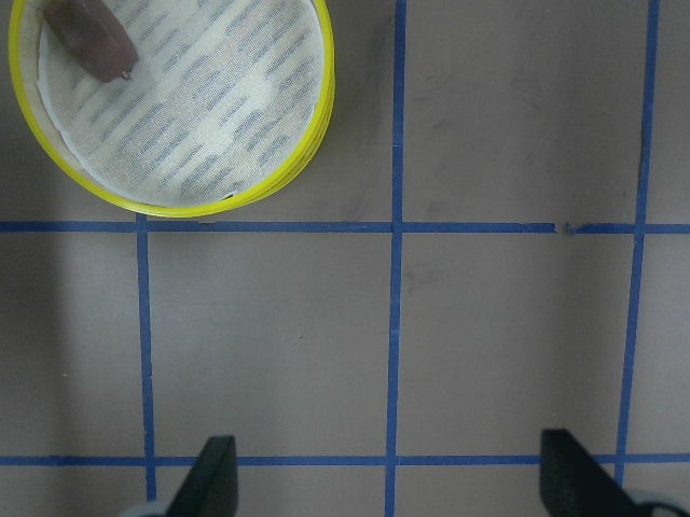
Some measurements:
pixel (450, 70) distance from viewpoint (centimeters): 46.4
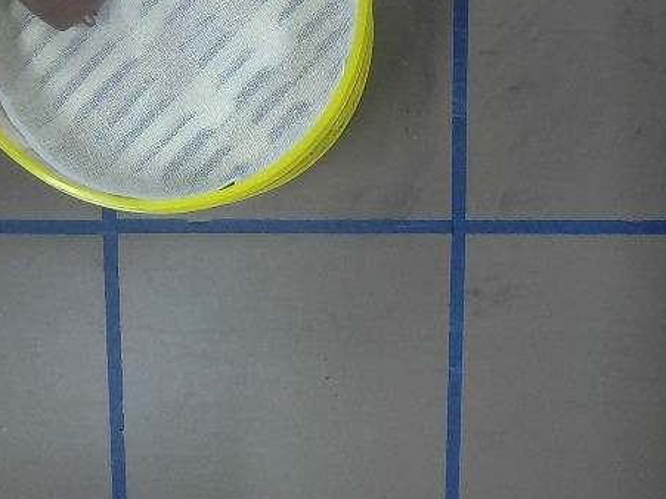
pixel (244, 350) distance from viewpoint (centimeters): 49.6
